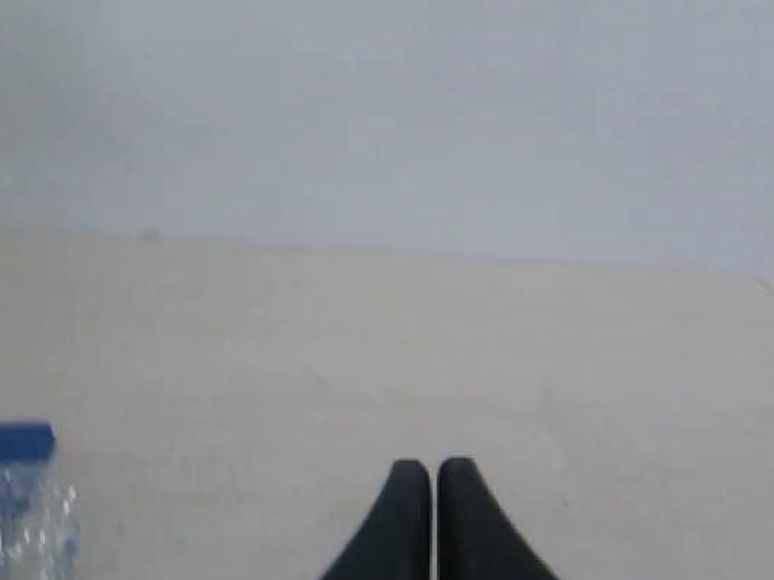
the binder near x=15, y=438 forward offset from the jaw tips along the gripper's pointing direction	26 centimeters
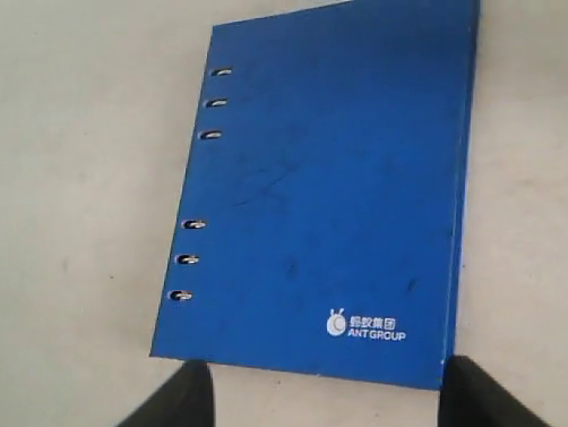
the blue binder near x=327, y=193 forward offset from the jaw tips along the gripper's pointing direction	15 centimeters
